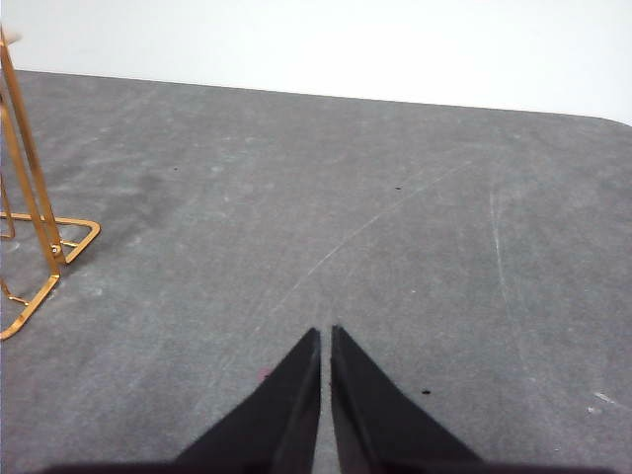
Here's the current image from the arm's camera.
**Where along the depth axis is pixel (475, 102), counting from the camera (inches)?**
27 inches from the camera.

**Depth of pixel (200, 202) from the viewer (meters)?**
0.40 meters or so.

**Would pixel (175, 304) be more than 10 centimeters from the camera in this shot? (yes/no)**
Yes.

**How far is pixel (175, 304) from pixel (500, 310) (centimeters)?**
Around 22 centimeters.

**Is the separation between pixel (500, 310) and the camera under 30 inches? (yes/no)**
Yes.

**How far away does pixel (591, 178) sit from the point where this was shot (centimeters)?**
Roughly 50 centimeters from the viewpoint.

